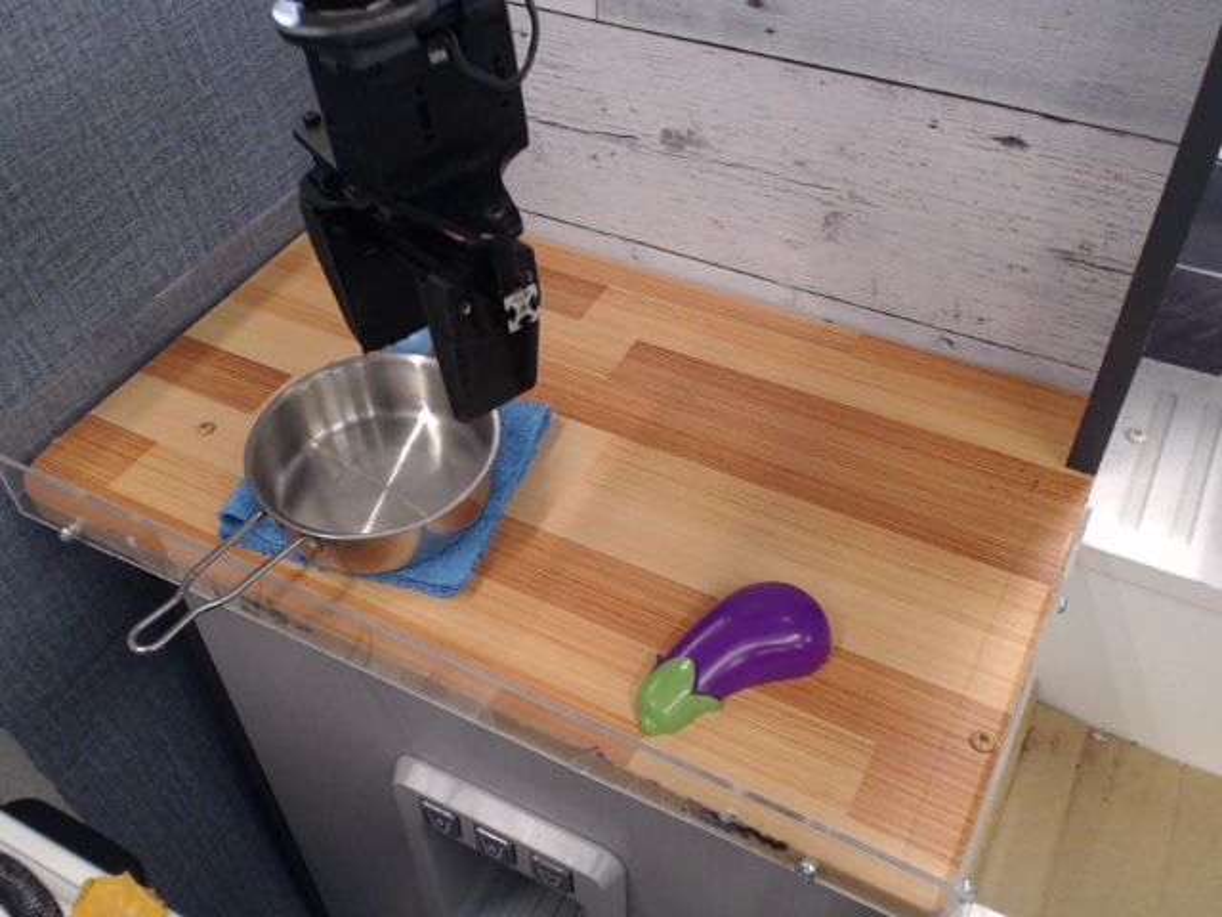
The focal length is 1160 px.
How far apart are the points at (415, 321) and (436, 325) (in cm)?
7.0
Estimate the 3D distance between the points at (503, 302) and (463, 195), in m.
0.030
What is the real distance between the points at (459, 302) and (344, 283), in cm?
7.0
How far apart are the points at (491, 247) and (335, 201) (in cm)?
7.8
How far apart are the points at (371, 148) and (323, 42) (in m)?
0.028
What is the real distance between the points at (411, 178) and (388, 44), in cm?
3.4
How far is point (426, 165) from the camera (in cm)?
30.0
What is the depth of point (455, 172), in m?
0.305
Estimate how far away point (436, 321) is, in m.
0.303
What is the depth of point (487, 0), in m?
0.290
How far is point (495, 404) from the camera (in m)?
0.329
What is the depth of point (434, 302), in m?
0.298
